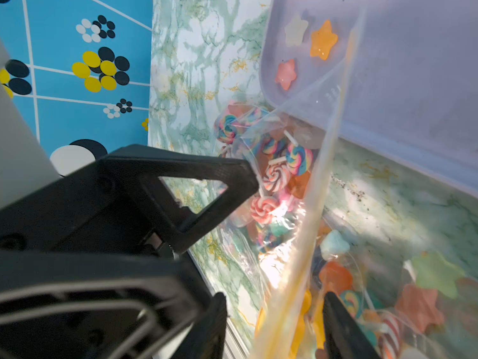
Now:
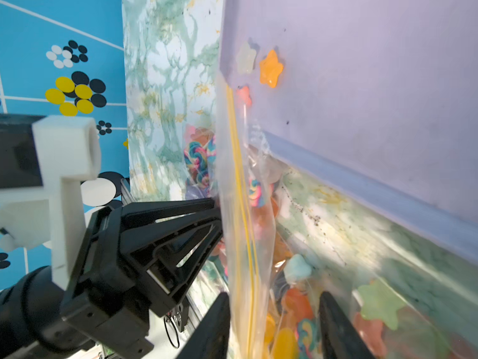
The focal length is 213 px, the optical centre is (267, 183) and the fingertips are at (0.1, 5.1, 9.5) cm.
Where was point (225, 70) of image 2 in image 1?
[271, 43]
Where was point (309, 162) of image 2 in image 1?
[360, 134]
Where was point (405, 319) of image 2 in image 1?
[465, 288]
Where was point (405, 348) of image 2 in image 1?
[466, 315]
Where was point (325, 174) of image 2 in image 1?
[378, 145]
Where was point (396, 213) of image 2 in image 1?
[461, 181]
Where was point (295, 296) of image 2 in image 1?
[337, 268]
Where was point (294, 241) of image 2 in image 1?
[332, 217]
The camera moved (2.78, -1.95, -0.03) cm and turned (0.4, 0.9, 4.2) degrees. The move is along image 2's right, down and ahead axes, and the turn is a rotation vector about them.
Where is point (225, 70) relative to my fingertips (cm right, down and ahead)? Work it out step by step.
Match in image 1: (271, 43)
Lens distortion: small
With the camera's turn undone = (271, 43) rotated by (-0.4, -0.9, -4.2) degrees = (257, 45)
Parallax in x = 257 − 225 = 32 px
Pixels from centre = 257 − 267 = -10 px
Depth = (focal length × move right − pixels from centre × move ahead) ÷ parallax = (213 × 2.78 − (-10) × (-0.03)) ÷ 32 = (592.14 − 0.3) ÷ 32 = 591.84 ÷ 32 = 18.5 cm
Right of the camera ≈ -3.7 cm
Down from the camera ≈ -9.1 cm
Offset = (right, down, depth) − fingertips = (-3.7, -9.1, 18.5) − (0.1, 5.1, 9.5) = (-3.8, -14.2, 9.0) cm
Between the fingers? no
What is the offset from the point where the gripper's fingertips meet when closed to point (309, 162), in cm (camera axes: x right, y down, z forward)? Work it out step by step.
Match in image 1: (360, 134)
Lens distortion: small
With the camera's turn undone = (360, 134) rotated by (-0.4, -0.9, -4.2) degrees = (352, 129)
Parallax in x = 352 − 309 = 43 px
Pixels from centre = 352 − 267 = 85 px
Depth = (focal length × move right − pixels from centre × move ahead) ÷ parallax = (213 × 2.78 − 85 × (-0.03)) ÷ 43 = (592.14 − (-2.55)) ÷ 43 = 594.69 ÷ 43 = 13.8 cm
Right of the camera ≈ 2.7 cm
Down from the camera ≈ -1.2 cm
Offset = (right, down, depth) − fingertips = (2.7, -1.2, 13.8) − (0.1, 5.1, 9.5) = (2.6, -6.3, 4.3) cm
Between the fingers? no
